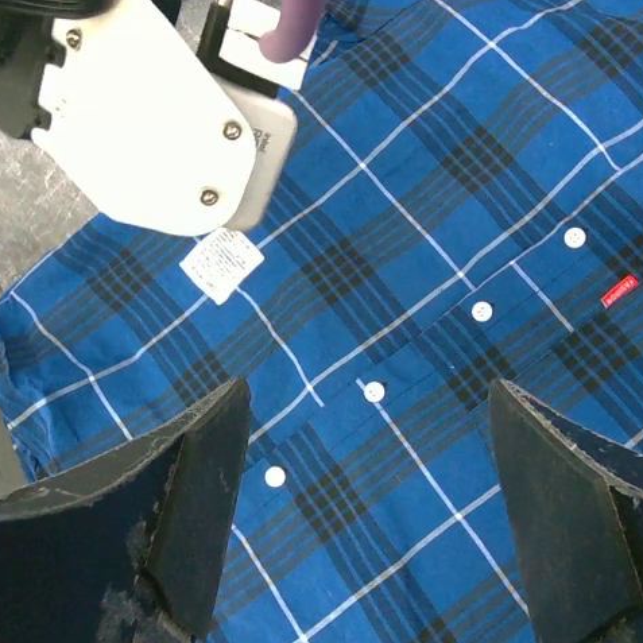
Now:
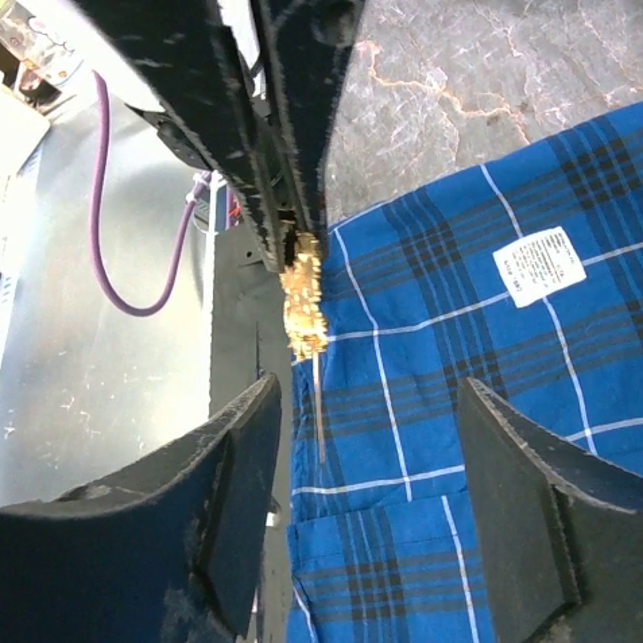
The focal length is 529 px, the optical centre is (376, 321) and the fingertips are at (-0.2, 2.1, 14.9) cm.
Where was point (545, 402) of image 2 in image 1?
[268, 377]
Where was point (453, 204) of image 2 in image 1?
[125, 230]
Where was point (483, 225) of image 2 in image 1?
[161, 242]
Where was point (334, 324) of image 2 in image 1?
[40, 386]
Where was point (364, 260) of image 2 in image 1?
[55, 313]
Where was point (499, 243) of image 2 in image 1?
[181, 253]
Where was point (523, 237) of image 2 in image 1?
[201, 241]
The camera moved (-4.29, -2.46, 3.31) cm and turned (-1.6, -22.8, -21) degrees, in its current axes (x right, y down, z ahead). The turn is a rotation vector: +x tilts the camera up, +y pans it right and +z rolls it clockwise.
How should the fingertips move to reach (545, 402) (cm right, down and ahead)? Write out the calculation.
Match in image 1: (268, 377)
Lens distortion: small
With the camera's turn undone = (268, 377) rotated by (1.6, 22.8, 21) degrees = (466, 358)
Parallax in x = 466 - 545 = -79 px
Pixels from centre = 466 - 376 = 90 px
Depth = (focal length * move right - pixels from centre * move ahead) / parallax = (529 * (-4.29) - 90 * 3.31) / (-79) = (-2269.41 - 297.9) / (-79) = -2567.31 / (-79) = 32.5 cm
Right of the camera = (x - centre x) * depth / focal length = (545 - 376) * 32.5 / 529 = 10.4 cm
Down from the camera = (y - centre y) * depth / focal length = (402 - 321) * 32.5 / 529 = 5.0 cm
Offset = (right, down, depth) - fingertips = (10.4, 5.0, 32.5) - (-0.2, 2.1, 14.9) = (10.6, 2.9, 17.6) cm
Between the fingers? no
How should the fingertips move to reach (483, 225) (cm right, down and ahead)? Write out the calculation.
Match in image 1: (161, 242)
Lens distortion: small
With the camera's turn undone = (161, 242) rotated by (1.6, 22.8, 21) degrees = (419, 202)
Parallax in x = 419 - 483 = -64 px
Pixels from centre = 419 - 376 = 43 px
Depth = (focal length * move right - pixels from centre * move ahead) / parallax = (529 * (-4.29) - 43 * 3.31) / (-64) = (-2269.41 - 142.33) / (-64) = -2411.74 / (-64) = 37.7 cm
Right of the camera = (x - centre x) * depth / focal length = (483 - 376) * 37.7 / 529 = 7.6 cm
Down from the camera = (y - centre y) * depth / focal length = (225 - 321) * 37.7 / 529 = -6.8 cm
Offset = (right, down, depth) - fingertips = (7.6, -6.8, 37.7) - (-0.2, 2.1, 14.9) = (7.8, -8.9, 22.8) cm
Between the fingers? no
